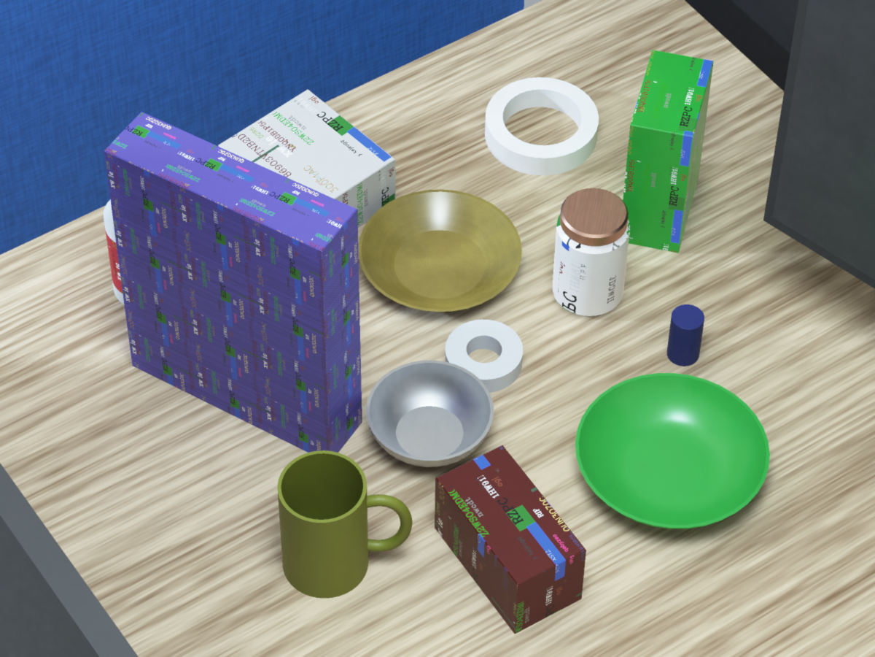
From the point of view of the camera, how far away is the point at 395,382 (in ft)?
7.194

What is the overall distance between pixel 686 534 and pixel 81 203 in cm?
85.1

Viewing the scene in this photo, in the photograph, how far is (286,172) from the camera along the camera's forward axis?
2304 mm

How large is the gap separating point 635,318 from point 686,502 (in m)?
0.212

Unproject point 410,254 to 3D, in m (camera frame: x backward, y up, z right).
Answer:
(-2.317, 0.069, -0.025)

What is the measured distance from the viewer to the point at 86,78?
8.306 ft

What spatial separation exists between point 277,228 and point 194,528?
302 millimetres

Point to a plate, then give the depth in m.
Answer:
[440, 250], 2.321 m

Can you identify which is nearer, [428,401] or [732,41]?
[428,401]

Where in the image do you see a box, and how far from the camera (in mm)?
(509, 539), 2028 mm

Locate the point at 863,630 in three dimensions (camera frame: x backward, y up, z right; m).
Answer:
(-2.061, -0.249, 0.351)

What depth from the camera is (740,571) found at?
2.097 meters

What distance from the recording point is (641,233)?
7.608 feet

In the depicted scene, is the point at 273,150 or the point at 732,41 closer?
the point at 273,150

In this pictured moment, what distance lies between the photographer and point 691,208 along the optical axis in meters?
2.364

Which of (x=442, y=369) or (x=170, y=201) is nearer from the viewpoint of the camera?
(x=170, y=201)

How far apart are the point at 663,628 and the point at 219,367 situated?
0.441 metres

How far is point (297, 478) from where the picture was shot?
2.051 metres

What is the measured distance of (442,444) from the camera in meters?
2.176
